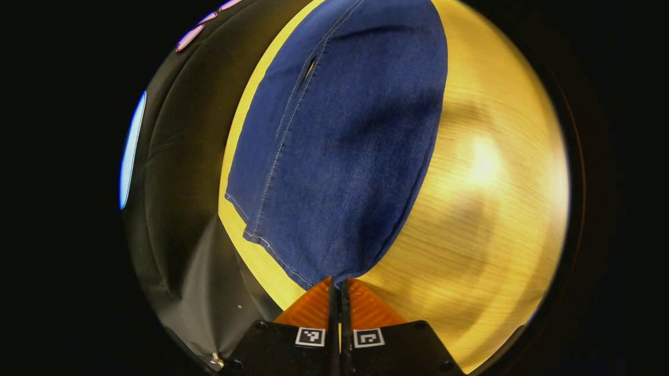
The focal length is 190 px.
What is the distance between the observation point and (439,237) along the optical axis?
0.104m

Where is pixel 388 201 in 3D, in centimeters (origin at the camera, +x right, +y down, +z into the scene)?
(3.8, 1.1, 13.0)

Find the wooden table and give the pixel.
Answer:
(485, 217)

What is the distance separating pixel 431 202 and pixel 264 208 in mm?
208

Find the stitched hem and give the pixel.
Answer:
[273,253]

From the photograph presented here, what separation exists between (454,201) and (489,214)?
26 mm

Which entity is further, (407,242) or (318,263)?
(318,263)

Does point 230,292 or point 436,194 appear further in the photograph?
point 230,292

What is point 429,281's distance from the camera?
10.4cm

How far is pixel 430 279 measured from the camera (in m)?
0.104

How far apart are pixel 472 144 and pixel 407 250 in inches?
3.66

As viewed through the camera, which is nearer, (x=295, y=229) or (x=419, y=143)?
(x=419, y=143)

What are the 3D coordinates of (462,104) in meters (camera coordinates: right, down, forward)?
(0.084, -0.065, 0.092)

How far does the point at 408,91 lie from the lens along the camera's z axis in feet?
0.387

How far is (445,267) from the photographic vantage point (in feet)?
0.324

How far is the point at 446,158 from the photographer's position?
0.103 metres

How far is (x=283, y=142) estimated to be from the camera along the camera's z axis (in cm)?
21.8

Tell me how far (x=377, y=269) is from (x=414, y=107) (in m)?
0.143

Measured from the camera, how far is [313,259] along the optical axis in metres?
0.178
